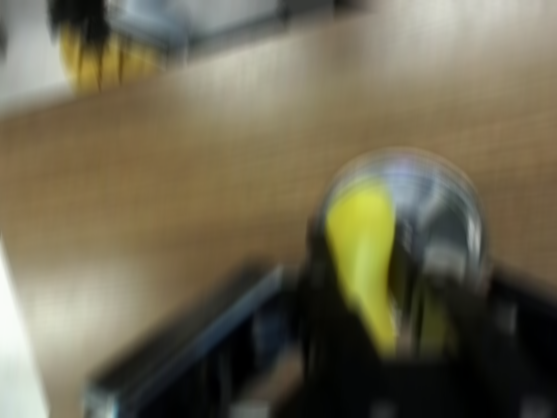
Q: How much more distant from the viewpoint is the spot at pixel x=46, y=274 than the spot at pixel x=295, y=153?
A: 6.2 cm
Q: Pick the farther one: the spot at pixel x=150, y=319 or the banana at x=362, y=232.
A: The spot at pixel x=150, y=319
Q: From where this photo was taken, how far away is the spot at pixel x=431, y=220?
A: 24.1 cm
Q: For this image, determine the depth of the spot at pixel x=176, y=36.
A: 89.8 cm
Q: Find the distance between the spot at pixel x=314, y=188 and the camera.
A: 25.8 cm
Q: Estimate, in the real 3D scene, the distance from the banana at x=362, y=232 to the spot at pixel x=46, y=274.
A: 26.4 cm
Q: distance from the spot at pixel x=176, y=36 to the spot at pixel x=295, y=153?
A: 75.4 cm
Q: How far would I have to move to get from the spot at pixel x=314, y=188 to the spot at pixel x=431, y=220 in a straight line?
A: 7.1 cm
